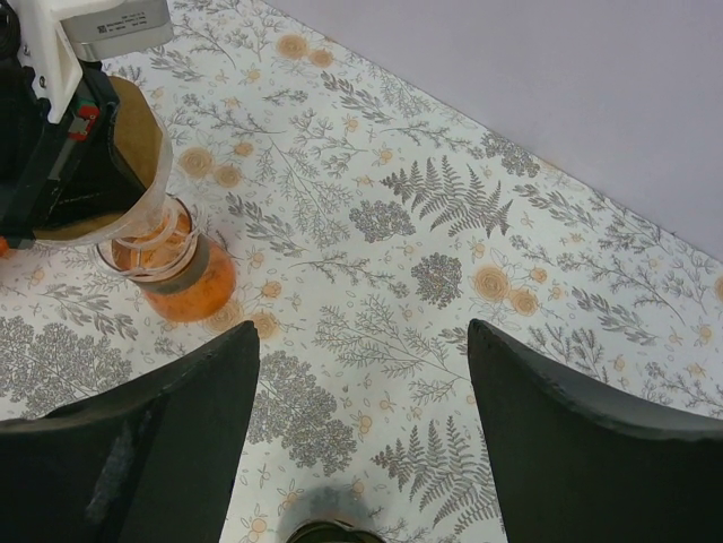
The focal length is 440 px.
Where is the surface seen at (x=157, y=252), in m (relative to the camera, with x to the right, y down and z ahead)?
(-0.156, -0.018, 0.329)

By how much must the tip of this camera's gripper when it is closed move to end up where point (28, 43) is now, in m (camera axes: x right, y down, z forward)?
(-0.143, -0.119, 0.039)

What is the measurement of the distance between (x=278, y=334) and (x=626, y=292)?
0.393 m

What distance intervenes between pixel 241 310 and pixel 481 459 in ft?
0.929

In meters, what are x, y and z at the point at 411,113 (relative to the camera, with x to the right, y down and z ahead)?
(0.057, -0.202, 0.550)

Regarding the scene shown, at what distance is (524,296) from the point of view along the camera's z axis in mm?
489

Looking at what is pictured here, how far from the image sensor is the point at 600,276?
1.658 ft

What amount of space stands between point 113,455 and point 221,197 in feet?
1.505

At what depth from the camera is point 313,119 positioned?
534mm

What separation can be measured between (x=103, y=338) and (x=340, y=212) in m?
0.275

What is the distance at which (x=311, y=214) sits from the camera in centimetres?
49.5

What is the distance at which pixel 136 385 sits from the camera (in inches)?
3.61

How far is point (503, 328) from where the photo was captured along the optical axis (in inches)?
18.72

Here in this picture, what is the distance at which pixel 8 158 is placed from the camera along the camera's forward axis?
20.5 cm

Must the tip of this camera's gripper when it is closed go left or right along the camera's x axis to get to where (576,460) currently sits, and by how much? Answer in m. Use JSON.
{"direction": "right", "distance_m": 0.037}

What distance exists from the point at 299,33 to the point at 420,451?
0.526 meters

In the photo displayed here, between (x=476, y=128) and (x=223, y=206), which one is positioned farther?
(x=476, y=128)

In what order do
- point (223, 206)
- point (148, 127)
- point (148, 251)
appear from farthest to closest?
point (223, 206), point (148, 251), point (148, 127)

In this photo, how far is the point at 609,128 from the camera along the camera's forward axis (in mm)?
463

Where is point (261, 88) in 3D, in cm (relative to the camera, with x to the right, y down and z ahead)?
(-12.8, -23.0, 54.1)

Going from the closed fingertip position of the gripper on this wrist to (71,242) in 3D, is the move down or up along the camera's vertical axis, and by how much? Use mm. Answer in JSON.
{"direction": "up", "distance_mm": 39}

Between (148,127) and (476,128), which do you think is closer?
(148,127)

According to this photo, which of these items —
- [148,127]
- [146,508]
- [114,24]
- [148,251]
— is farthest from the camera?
[148,251]

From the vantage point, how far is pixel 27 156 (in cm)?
20.1

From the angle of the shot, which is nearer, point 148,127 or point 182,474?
point 182,474

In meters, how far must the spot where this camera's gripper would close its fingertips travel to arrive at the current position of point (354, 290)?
0.324

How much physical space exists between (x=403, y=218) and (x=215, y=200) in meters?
0.212
